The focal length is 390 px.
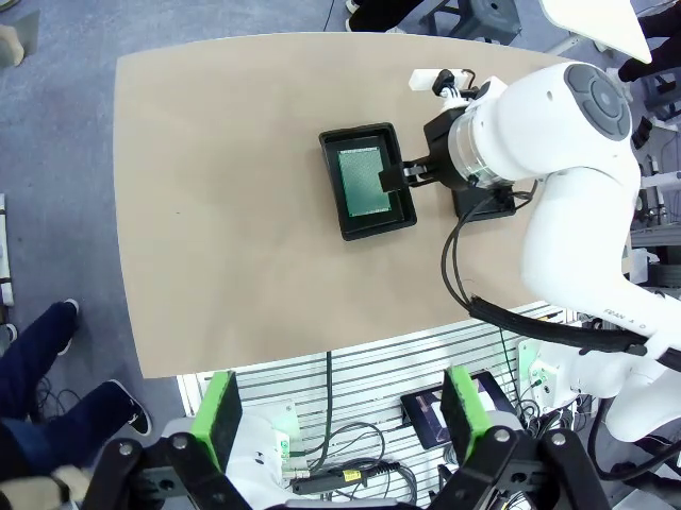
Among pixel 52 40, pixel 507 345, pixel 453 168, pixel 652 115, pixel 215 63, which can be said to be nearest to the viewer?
pixel 453 168

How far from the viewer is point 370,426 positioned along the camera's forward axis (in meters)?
0.83

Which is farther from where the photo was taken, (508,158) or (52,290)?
(52,290)

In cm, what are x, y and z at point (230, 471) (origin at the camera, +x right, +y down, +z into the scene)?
(-18.6, 35.7, 55.9)

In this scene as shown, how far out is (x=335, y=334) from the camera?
66.5 cm

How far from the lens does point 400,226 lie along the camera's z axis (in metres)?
0.66

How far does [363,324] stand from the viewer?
2.219 ft

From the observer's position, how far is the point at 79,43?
4.115 feet

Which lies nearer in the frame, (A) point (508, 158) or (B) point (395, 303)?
(A) point (508, 158)

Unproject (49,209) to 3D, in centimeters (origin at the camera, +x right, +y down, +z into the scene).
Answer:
(-123.5, -20.9, 128.1)

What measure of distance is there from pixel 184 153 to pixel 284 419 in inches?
22.51

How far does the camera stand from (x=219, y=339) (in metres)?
0.62

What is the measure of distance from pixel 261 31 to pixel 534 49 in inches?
62.42

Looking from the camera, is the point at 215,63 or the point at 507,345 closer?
the point at 215,63

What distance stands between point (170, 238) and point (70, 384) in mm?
1284

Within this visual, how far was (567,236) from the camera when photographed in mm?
291

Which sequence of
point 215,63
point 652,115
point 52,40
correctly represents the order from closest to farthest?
point 215,63 < point 52,40 < point 652,115

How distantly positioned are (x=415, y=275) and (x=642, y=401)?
0.55 meters

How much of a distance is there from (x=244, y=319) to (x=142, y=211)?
0.838ft

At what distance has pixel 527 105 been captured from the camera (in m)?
0.27

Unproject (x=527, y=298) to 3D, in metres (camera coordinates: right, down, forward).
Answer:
(0.402, 0.084, 0.758)

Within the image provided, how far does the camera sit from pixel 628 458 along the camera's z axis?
216.2cm

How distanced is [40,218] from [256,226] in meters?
1.31
